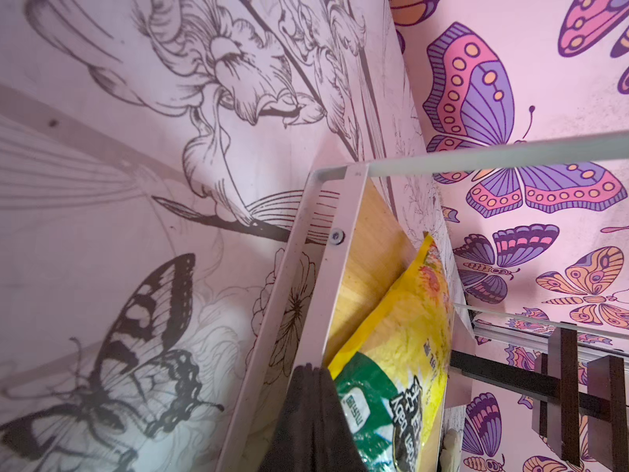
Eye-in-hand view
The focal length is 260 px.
what sideways move puts the gripper in line with the fertilizer bag at (x=405, y=334) (cm)? -> right: 4.6 centimeters
If the end effector travels 1.6 centimeters straight along where it's pointed, does it stop short of the fertilizer bag at (x=405, y=334)? -> yes
